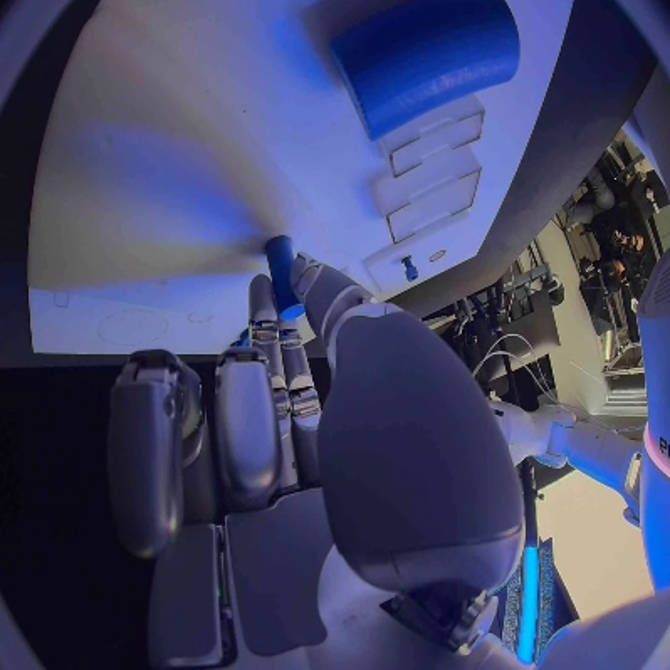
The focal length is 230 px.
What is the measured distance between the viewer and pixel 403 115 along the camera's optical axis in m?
0.059

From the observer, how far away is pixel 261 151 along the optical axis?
0.286 feet

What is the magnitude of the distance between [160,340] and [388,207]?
0.749ft

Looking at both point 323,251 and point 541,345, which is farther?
point 541,345

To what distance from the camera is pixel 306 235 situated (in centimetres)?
15.3

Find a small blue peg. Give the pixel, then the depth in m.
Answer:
[282, 267], 0.124 m

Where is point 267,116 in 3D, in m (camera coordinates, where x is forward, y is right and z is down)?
(0.074, -0.027, -0.071)

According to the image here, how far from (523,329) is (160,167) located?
1.821m

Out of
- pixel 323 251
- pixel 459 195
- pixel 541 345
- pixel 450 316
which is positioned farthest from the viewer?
pixel 450 316

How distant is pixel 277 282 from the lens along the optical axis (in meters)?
0.124

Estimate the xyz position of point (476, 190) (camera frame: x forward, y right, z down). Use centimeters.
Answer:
(12.6, 9.5, -8.1)

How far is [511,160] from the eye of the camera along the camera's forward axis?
0.432 ft

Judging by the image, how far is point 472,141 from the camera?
0.313 feet

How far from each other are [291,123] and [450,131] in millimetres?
78

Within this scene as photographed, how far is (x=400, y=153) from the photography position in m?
0.099

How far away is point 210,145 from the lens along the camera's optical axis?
7.4 centimetres

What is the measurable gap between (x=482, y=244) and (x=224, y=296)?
35.0 centimetres

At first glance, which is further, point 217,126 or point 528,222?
point 528,222

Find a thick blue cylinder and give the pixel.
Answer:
[425,56]
